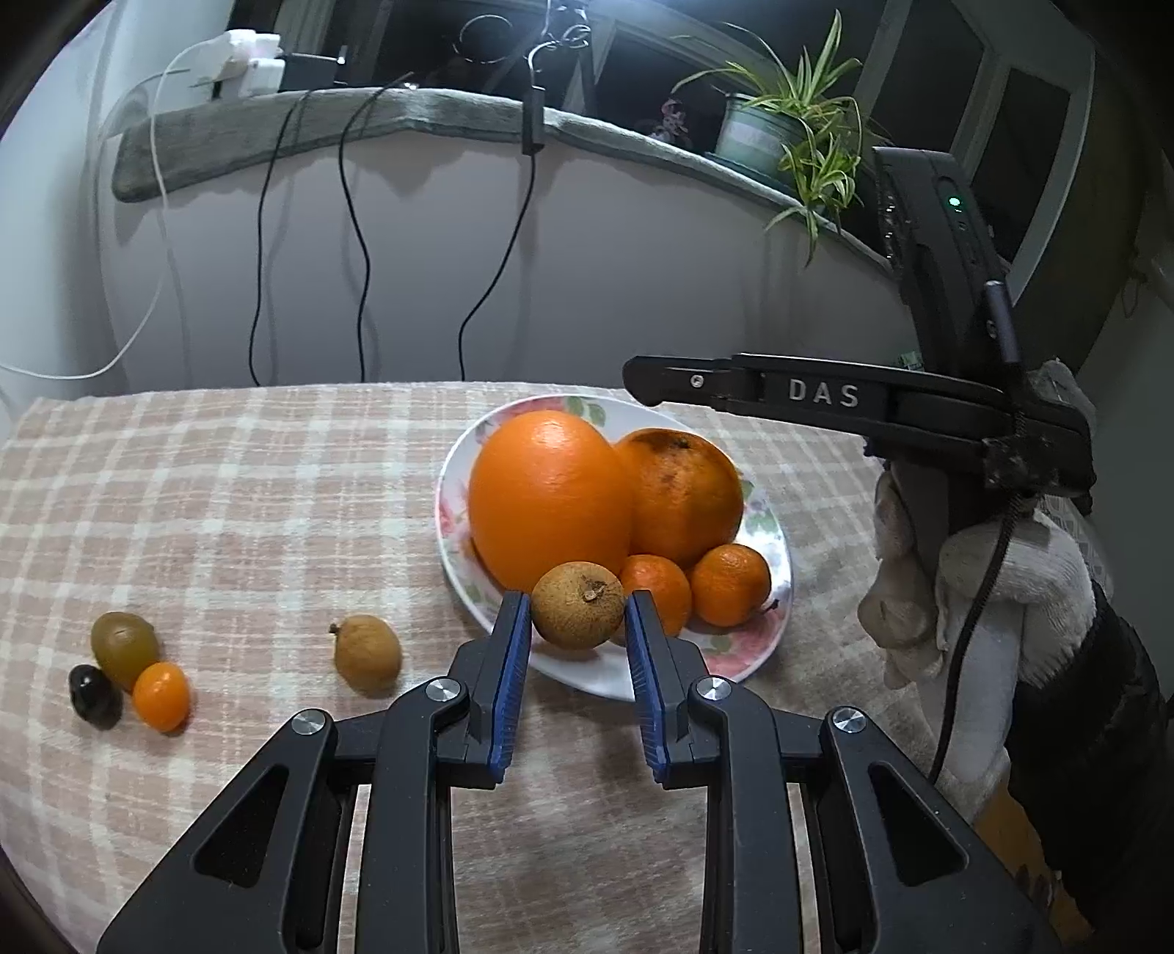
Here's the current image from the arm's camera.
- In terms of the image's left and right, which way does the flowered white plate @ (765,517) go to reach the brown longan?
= left
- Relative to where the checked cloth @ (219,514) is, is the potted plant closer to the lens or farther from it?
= farther
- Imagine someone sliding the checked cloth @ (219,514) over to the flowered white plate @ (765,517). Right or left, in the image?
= right
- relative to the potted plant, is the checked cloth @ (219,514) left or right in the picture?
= left
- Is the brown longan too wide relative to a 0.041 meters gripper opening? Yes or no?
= no
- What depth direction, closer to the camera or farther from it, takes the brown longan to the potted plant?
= farther
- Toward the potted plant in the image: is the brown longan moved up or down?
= up
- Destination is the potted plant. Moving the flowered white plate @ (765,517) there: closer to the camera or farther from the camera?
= farther
